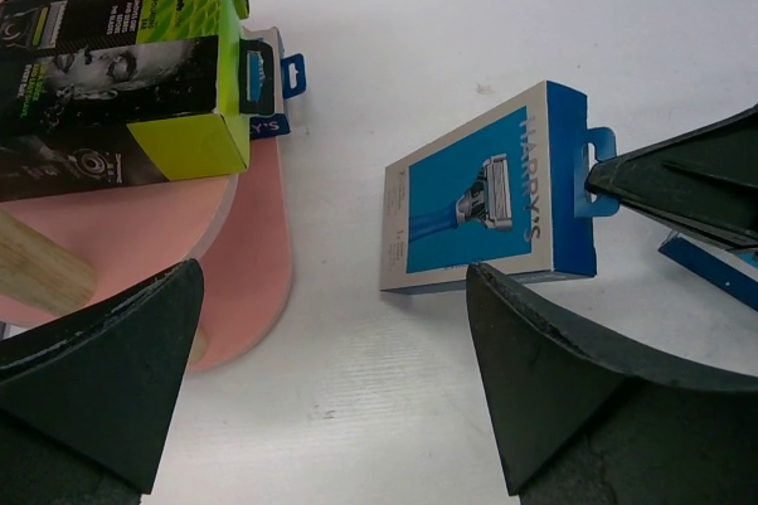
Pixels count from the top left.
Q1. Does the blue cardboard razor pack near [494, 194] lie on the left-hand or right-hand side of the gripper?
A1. right

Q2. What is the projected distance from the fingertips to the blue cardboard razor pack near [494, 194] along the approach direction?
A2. 4.9 inches

